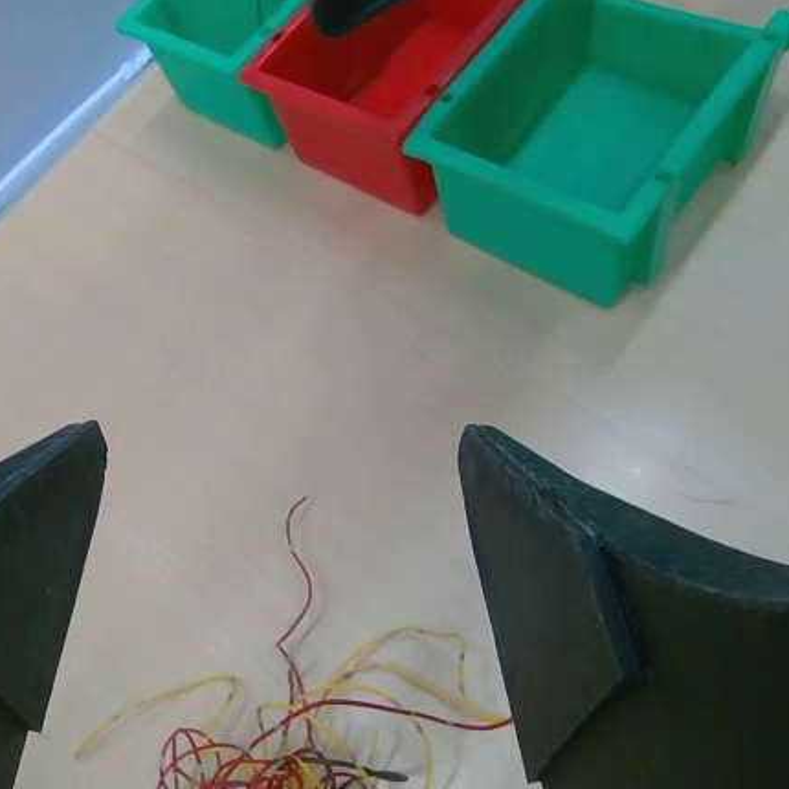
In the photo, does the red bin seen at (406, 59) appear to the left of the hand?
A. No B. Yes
A
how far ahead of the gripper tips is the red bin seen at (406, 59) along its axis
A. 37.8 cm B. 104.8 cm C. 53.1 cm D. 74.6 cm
A
